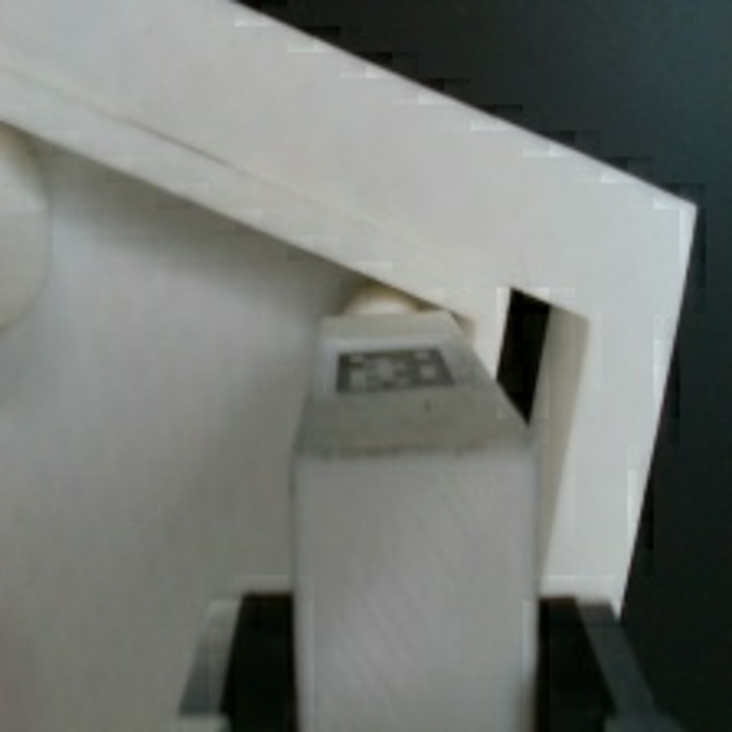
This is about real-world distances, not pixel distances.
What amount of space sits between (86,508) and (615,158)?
0.166m

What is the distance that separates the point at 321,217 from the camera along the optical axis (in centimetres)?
12.0

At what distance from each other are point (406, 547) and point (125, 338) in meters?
0.117

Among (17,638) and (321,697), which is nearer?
(321,697)

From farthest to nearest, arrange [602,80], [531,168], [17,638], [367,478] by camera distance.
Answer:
[17,638] > [602,80] > [531,168] > [367,478]

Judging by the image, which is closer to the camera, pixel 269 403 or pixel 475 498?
pixel 475 498

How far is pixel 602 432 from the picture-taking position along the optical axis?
0.122 metres

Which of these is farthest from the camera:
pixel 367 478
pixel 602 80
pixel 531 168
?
pixel 602 80

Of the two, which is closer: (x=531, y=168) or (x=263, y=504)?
(x=531, y=168)

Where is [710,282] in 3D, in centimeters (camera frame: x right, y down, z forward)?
(9.6, -1.2, 14.7)

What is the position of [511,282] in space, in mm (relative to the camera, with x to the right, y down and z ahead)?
(32, -10, 120)

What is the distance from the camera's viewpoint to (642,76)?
0.464 feet

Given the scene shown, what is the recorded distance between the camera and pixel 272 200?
0.120 metres

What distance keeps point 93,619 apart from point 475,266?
13.3cm

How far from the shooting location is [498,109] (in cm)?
14.3

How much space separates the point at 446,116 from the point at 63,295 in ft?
0.375

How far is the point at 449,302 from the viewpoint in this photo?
12.1 centimetres

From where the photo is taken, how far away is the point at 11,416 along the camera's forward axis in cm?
15.6

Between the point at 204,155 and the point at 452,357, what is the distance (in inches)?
2.57

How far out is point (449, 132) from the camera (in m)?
0.116

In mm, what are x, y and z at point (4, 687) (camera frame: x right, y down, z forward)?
(-119, 60, 167)

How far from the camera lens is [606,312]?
0.391 ft
